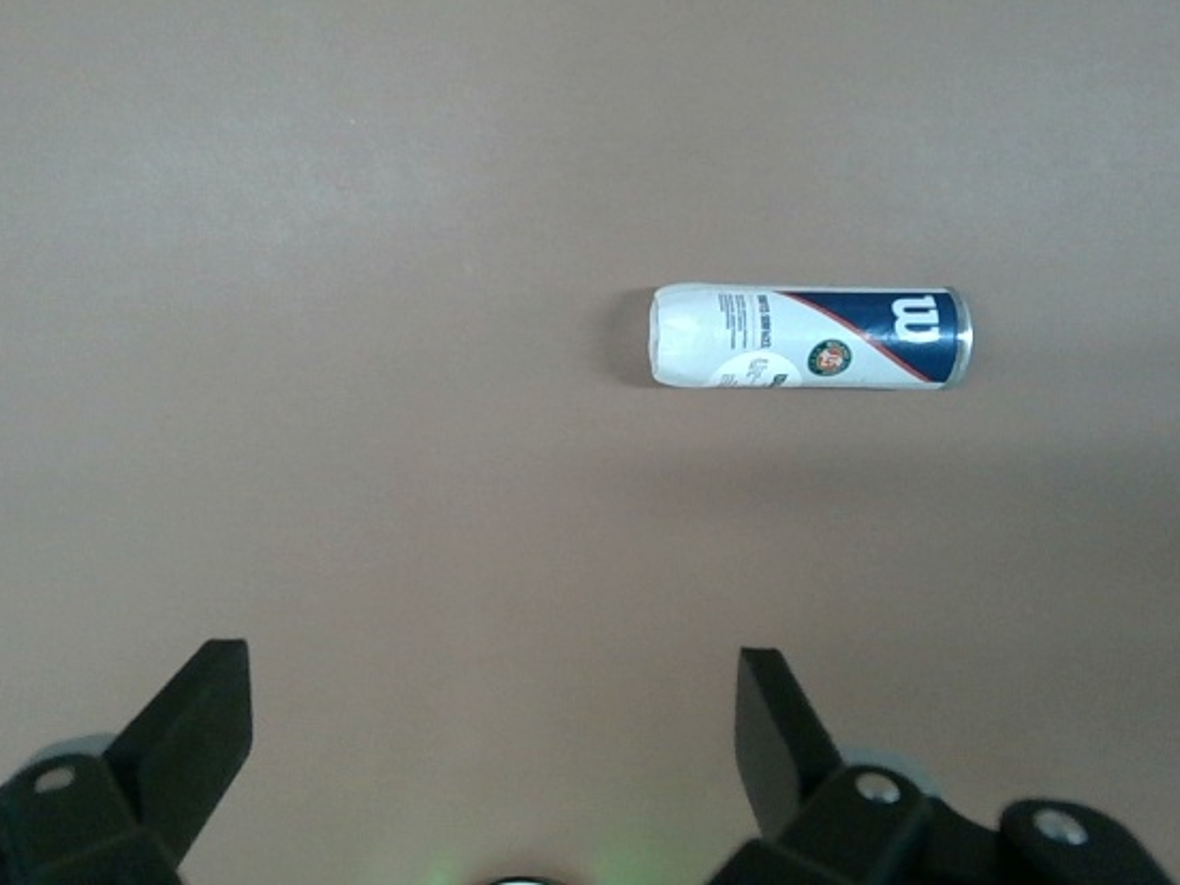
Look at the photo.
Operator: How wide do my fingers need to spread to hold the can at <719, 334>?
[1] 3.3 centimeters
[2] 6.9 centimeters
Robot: 2
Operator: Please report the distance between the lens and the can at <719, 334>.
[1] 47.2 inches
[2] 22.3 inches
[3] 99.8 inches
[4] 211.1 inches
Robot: 2
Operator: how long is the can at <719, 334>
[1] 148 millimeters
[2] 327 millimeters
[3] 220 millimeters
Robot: 3
